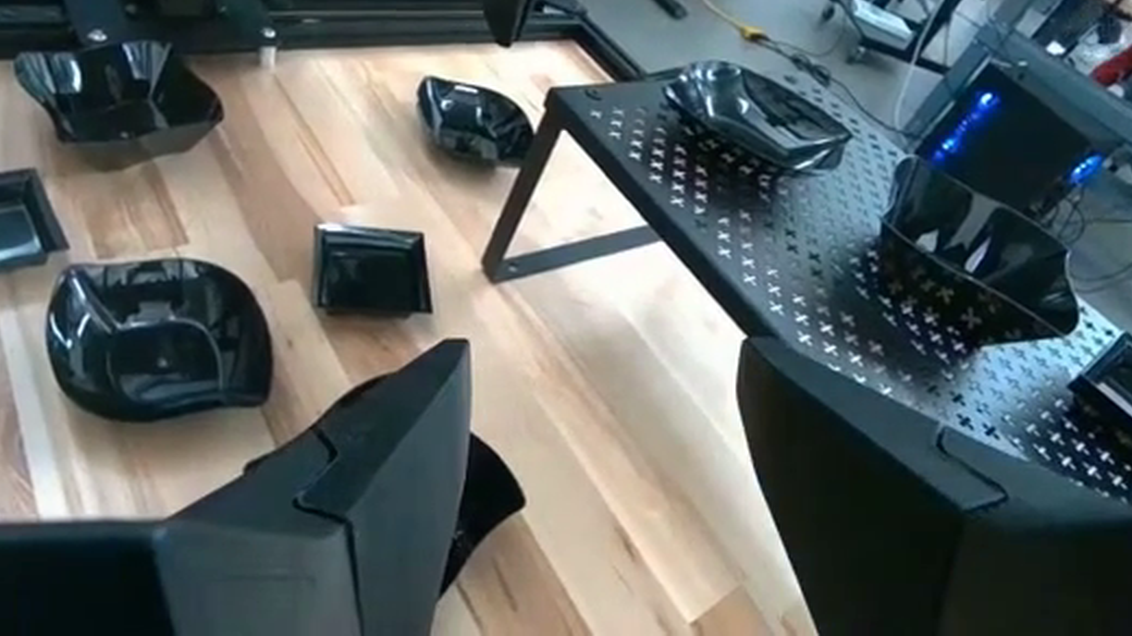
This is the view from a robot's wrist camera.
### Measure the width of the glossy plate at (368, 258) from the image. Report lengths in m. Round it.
0.06

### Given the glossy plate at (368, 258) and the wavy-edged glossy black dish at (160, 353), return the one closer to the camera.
wavy-edged glossy black dish

